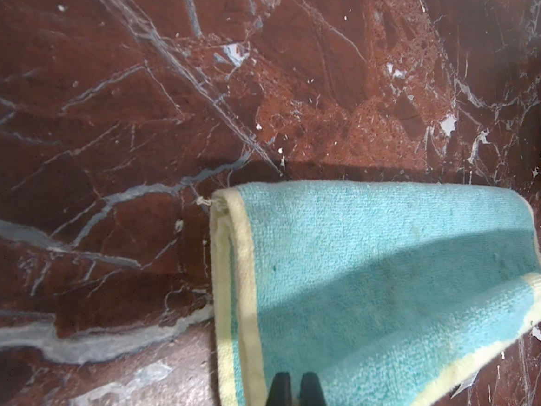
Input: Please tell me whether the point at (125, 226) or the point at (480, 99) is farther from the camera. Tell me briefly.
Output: The point at (480, 99) is further.
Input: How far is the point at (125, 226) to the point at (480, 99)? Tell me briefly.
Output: Looks like 28.1 cm.
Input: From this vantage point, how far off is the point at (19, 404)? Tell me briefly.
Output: Roughly 11.3 cm.
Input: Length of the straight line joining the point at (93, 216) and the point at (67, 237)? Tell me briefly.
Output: They're about 1.1 cm apart.
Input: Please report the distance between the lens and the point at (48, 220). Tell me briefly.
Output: Maybe 11.9 cm.
